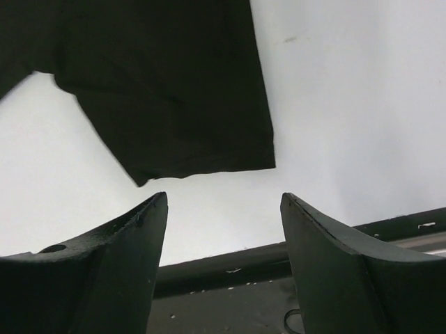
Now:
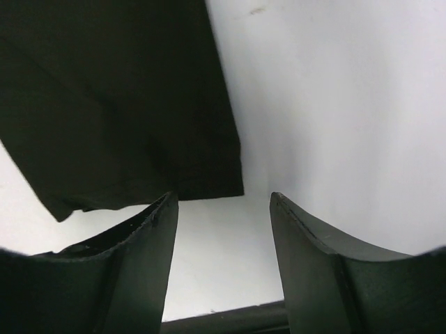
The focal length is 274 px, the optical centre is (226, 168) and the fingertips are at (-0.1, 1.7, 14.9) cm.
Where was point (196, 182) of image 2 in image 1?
[242, 159]
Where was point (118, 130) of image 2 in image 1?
[187, 122]
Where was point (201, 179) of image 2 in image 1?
[245, 157]
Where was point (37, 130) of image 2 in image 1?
[125, 121]
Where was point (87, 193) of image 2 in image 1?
[161, 166]
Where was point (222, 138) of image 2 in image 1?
[261, 128]
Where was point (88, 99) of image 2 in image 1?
[164, 99]
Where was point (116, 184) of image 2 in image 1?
[183, 160]
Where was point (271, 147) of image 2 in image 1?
[296, 134]
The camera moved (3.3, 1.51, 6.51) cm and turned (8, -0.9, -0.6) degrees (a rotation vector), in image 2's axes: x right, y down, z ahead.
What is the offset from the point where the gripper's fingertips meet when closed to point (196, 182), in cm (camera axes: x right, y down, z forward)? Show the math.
Same point in image 1: (242, 159)
Lens distortion: small
With the camera's turn undone = (242, 159) rotated by (-8, 0.9, 0.6) degrees = (246, 198)
Disparity in x = 246 - 196 = 50 px
Pixels from centre = 246 - 226 = 20 px
Depth = (focal length · move right - pixels from centre · move ahead) / disparity = (274 · 3.3 - 20 · 6.51) / 50 = (904.2 - 130.2) / 50 = 774 / 50 = 15.5 cm
Right of the camera = (x - centre x) · depth / focal length = (196 - 226) · 15.5 / 274 = -1.7 cm
Down from the camera = (y - centre y) · depth / focal length = (182 - 168) · 15.5 / 274 = 0.8 cm
Offset = (right, down, depth) - fingertips = (-1.7, 0.8, 15.5) - (-0.1, 1.7, 14.9) = (-1.6, -0.9, 0.6) cm
Between the fingers? maybe
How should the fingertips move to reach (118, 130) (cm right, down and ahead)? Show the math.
Same point in image 1: (187, 122)
Lens distortion: small
With the camera's turn undone = (187, 122) rotated by (-8, 0.9, 0.6) degrees = (192, 160)
Disparity in x = 192 - 118 = 74 px
Pixels from centre = 192 - 226 = -34 px
Depth = (focal length · move right - pixels from centre · move ahead) / disparity = (274 · 3.3 - (-34) · 6.51) / 74 = (904.2 - (-221.34)) / 74 = 1125.54 / 74 = 15.2 cm
Right of the camera = (x - centre x) · depth / focal length = (118 - 226) · 15.2 / 274 = -6.0 cm
Down from the camera = (y - centre y) · depth / focal length = (130 - 168) · 15.2 / 274 = -2.1 cm
Offset = (right, down, depth) - fingertips = (-6.0, -2.1, 15.2) - (-0.1, 1.7, 14.9) = (-5.9, -3.8, 0.3) cm
Between the fingers? no
